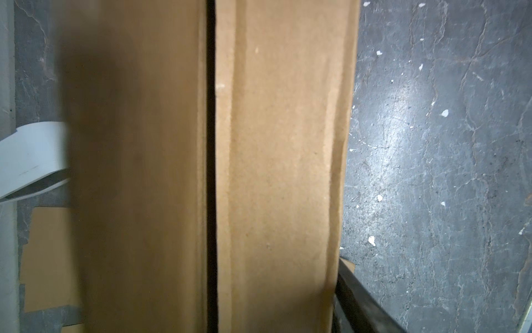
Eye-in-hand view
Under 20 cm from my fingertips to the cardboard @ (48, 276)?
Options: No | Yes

No

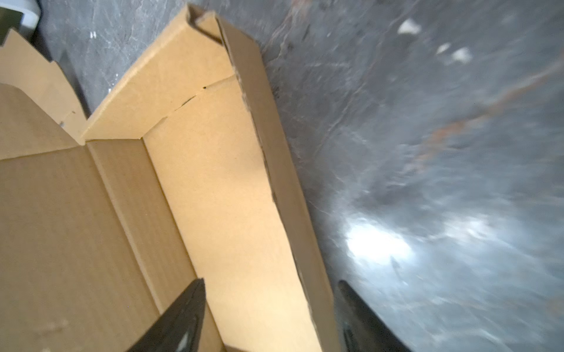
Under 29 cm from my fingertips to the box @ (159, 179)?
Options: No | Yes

Yes

